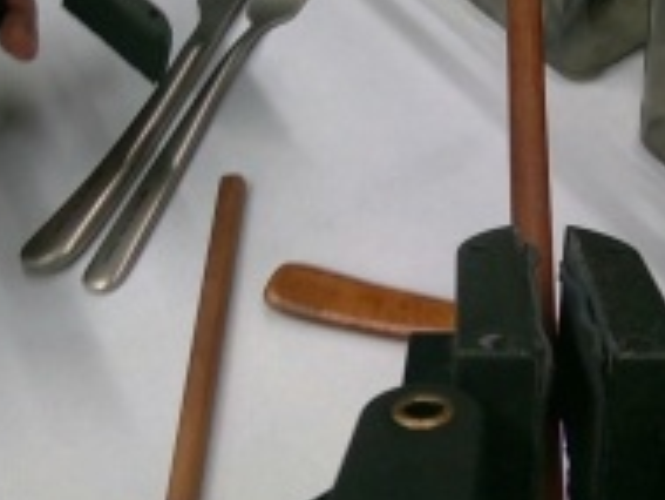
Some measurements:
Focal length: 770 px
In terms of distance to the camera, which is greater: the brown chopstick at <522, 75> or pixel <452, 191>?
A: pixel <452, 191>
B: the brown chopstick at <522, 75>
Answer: A
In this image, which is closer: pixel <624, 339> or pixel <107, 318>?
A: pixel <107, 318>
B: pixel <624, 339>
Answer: B
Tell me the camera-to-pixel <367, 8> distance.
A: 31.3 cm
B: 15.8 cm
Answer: A
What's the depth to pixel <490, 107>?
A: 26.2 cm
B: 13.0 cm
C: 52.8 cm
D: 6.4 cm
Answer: A
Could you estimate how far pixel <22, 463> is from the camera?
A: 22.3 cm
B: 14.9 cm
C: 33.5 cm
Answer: A
